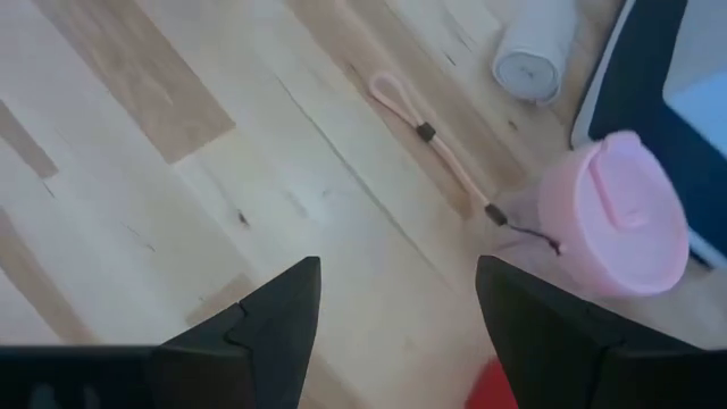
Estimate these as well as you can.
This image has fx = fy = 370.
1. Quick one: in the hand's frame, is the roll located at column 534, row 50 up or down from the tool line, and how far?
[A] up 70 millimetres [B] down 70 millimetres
[A]
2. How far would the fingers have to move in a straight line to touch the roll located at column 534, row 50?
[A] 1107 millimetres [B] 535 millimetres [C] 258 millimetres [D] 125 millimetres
[C]
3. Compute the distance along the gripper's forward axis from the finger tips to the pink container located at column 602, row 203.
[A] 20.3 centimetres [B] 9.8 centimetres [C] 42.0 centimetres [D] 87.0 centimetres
[B]
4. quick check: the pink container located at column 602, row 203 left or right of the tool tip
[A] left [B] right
[B]
